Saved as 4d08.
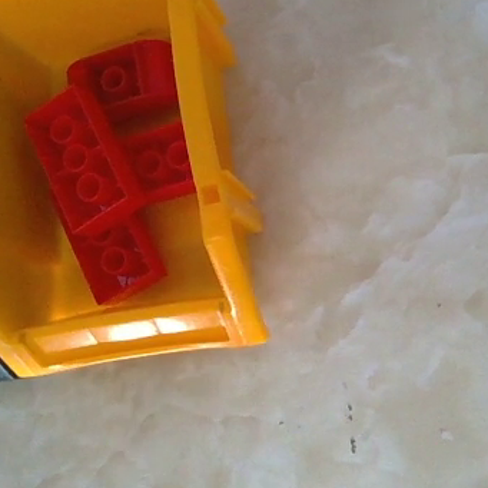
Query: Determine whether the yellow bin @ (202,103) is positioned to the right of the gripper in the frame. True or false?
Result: False
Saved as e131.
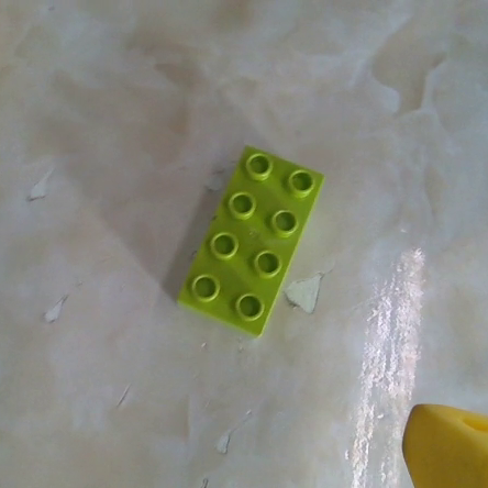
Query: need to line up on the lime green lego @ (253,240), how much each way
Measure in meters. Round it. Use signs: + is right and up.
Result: (0.02, 0.01)
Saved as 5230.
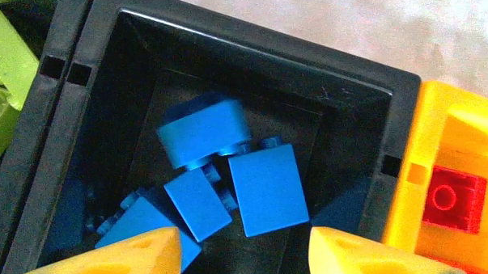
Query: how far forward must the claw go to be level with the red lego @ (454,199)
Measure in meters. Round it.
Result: 0.07
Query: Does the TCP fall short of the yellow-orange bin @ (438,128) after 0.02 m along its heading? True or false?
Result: True
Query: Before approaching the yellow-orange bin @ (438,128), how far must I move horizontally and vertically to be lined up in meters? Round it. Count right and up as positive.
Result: (0.07, 0.02)
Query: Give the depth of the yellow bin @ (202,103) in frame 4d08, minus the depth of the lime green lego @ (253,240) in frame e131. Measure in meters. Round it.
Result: 0.07
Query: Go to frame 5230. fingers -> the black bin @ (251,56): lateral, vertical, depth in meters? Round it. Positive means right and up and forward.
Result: (0.00, 0.04, 0.05)
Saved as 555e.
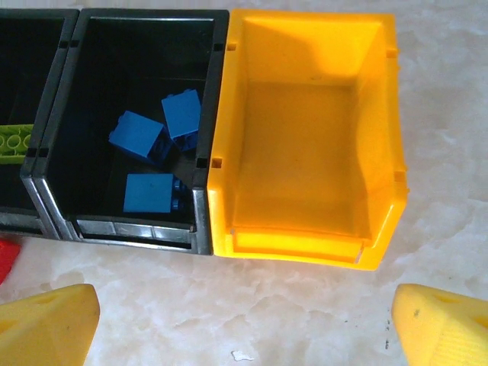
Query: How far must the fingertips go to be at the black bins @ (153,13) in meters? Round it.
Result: 0.23
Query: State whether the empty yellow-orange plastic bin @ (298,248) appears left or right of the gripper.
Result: right
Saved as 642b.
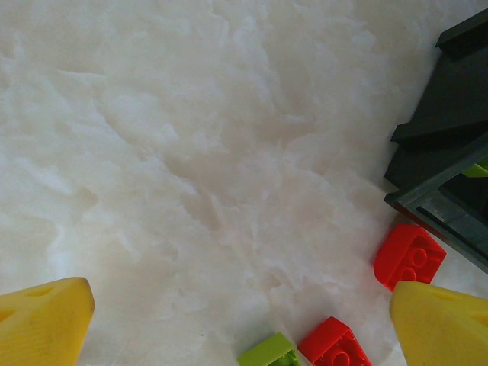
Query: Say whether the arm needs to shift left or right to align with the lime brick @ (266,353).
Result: right
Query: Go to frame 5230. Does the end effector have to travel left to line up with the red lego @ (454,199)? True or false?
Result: False
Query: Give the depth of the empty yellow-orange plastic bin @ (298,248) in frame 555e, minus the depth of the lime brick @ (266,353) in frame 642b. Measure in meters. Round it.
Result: 0.04
